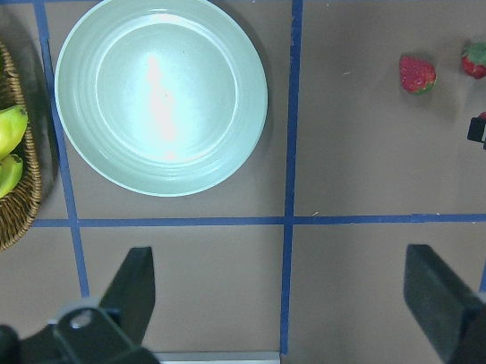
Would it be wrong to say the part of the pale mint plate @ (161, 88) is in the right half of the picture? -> yes
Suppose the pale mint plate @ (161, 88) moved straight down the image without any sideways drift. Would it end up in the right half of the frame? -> no
